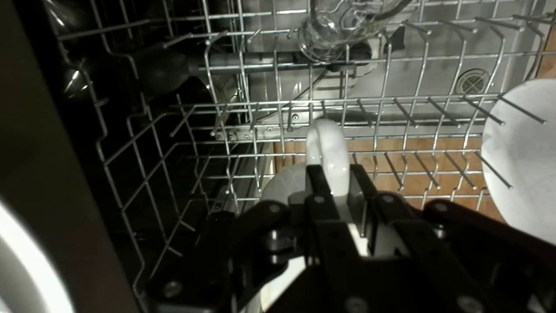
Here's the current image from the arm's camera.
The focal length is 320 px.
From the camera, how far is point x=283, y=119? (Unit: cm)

44.8 cm

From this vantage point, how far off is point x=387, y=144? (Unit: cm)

45.9 cm

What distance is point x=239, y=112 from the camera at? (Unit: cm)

42.3 cm

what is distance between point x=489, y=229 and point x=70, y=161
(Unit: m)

0.173 m

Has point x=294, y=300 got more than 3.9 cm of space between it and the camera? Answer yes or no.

yes

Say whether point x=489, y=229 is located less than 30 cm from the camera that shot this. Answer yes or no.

yes

